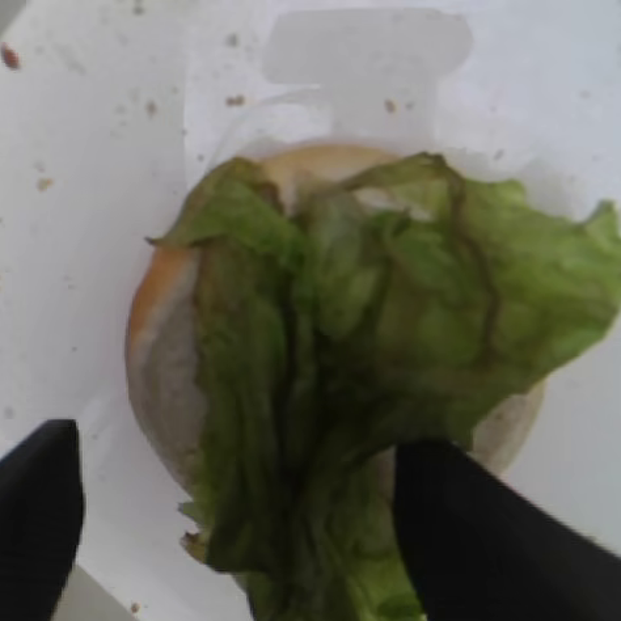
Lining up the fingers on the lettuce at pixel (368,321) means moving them 2.3cm to the right and 2.8cm up.
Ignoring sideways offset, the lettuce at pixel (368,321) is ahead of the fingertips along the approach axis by 0.5cm.
